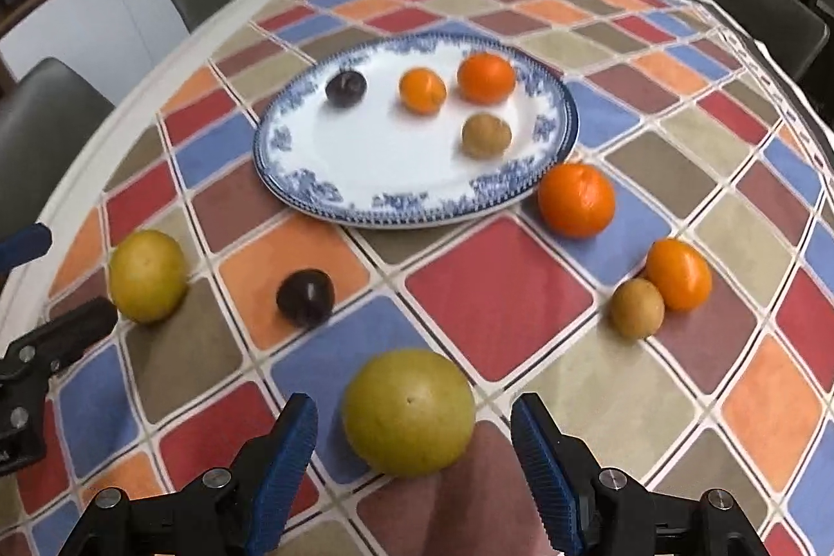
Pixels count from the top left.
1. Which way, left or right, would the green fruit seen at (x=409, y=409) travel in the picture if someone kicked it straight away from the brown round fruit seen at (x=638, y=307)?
left
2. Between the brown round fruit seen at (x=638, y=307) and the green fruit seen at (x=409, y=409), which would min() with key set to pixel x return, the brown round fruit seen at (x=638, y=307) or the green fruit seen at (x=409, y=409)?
the green fruit
